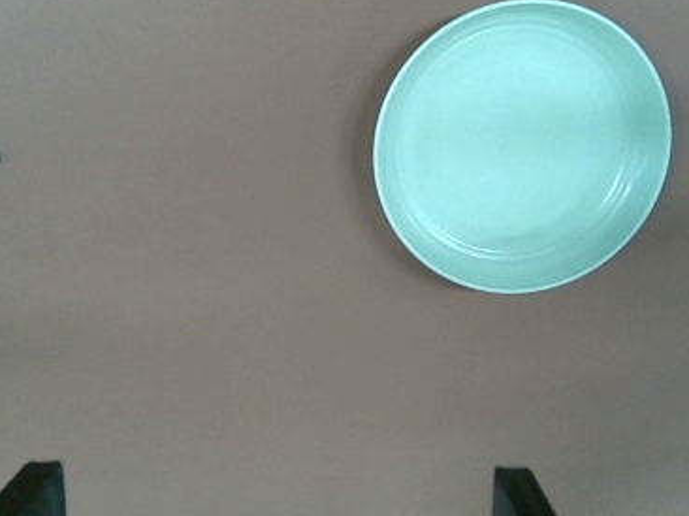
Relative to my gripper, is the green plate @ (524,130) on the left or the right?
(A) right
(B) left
A
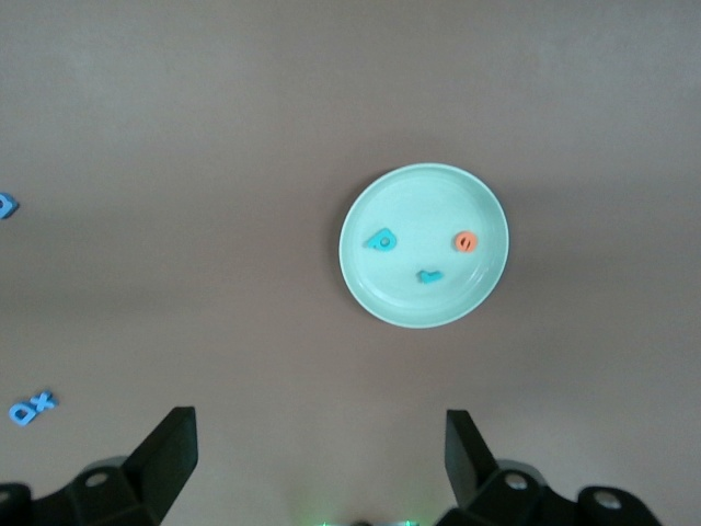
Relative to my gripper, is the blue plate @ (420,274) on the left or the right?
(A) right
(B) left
A
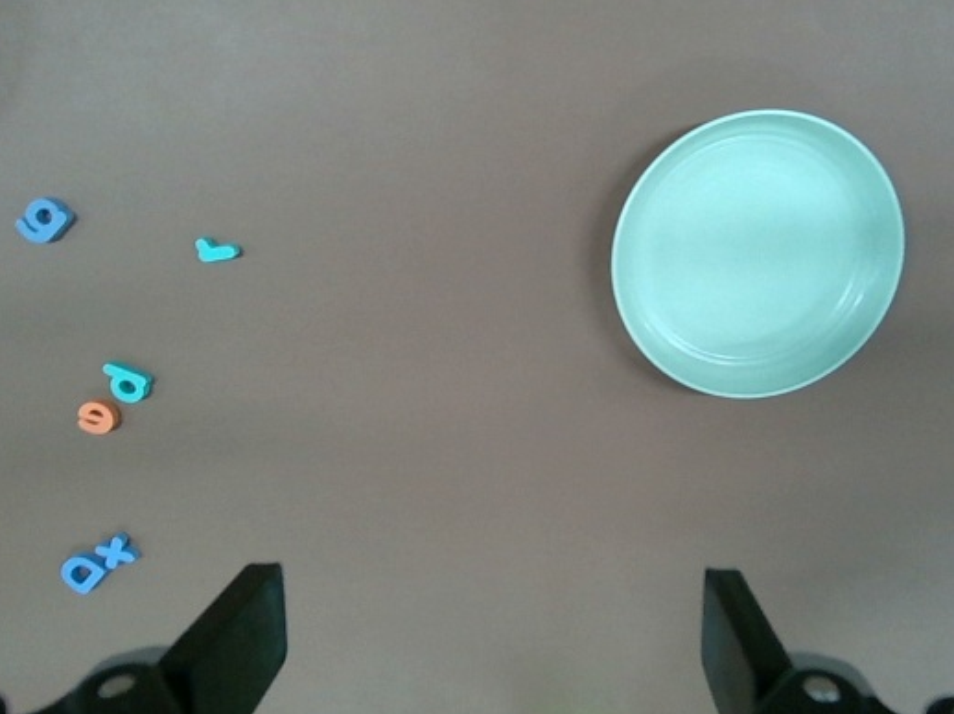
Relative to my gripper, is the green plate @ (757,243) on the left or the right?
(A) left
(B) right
B
